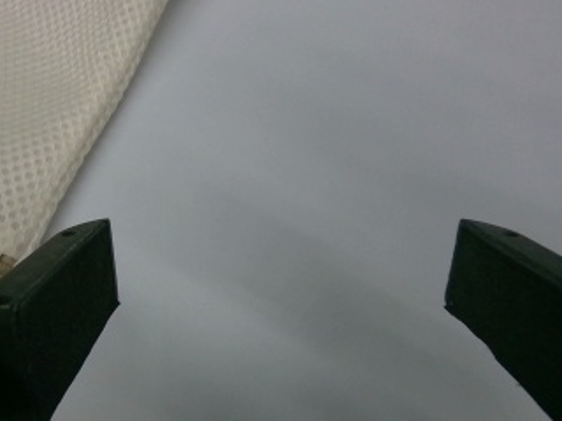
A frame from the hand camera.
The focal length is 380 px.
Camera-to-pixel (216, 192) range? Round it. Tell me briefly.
Maybe 6 inches.
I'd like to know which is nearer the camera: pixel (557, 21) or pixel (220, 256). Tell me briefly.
Pixel (220, 256), I think.
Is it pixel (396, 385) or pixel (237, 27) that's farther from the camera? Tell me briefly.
Looks like pixel (237, 27).
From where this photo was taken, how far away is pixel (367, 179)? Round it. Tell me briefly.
6 inches.
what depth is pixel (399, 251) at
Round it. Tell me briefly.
Looks like 6 inches.
